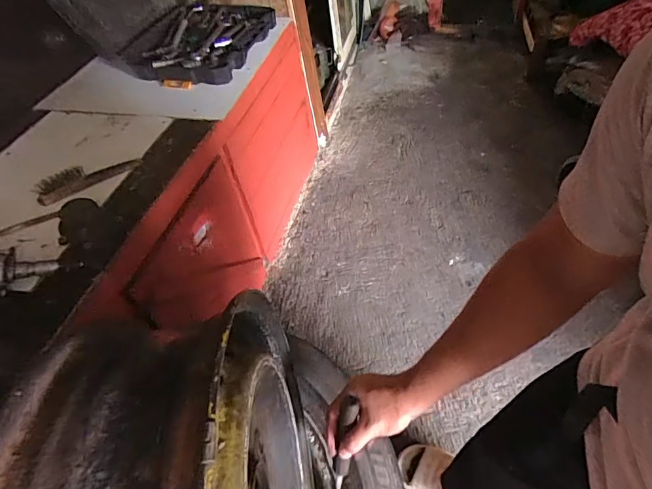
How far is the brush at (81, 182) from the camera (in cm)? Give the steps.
Edges: (37, 202), (140, 158)
True span parallel to the image plane ~ 24.6 cm
Apparent span = sqrt((140 - 37)**2 + (202 - 158)**2) = 112 px
Focal length ~ 420 px
Distance = focal length * true span / apparent span = 420 * 24.6 / 112 = 92.2 cm
